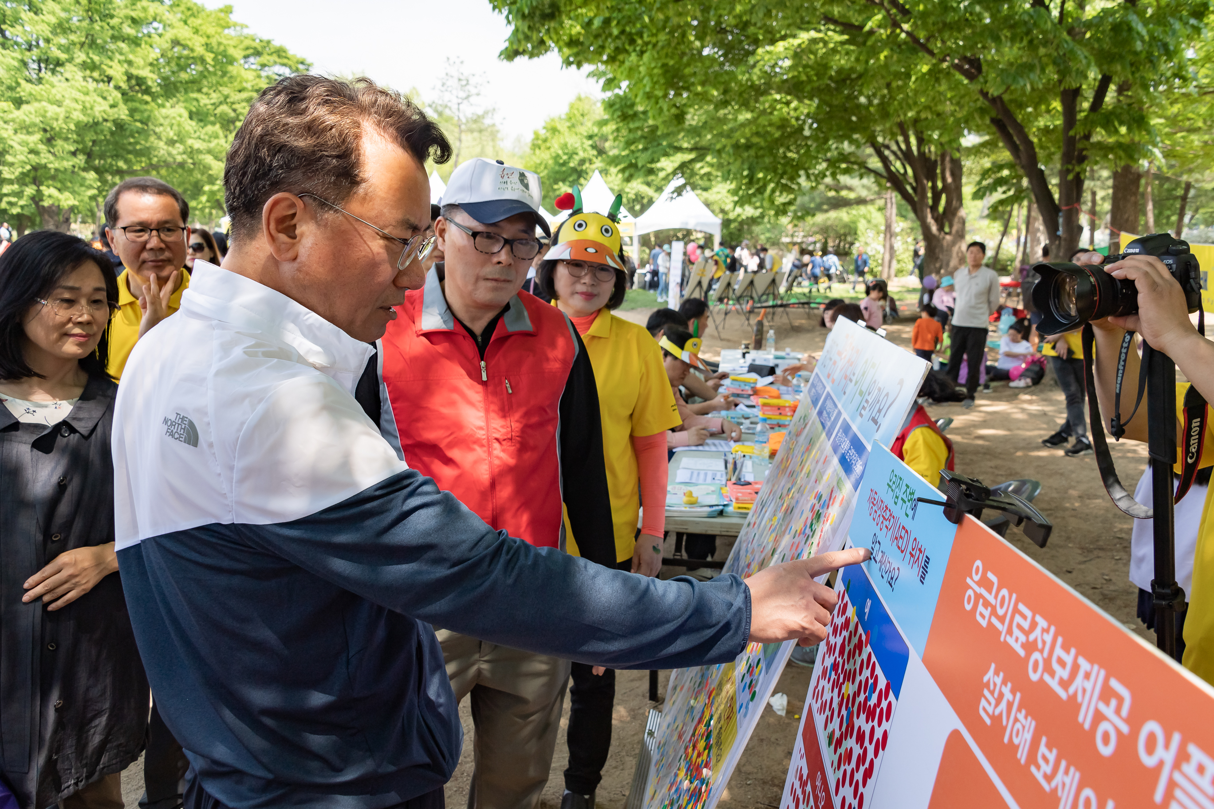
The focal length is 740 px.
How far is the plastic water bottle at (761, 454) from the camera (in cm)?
423.4
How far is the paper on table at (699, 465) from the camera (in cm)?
421.5
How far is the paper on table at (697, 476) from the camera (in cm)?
397.5
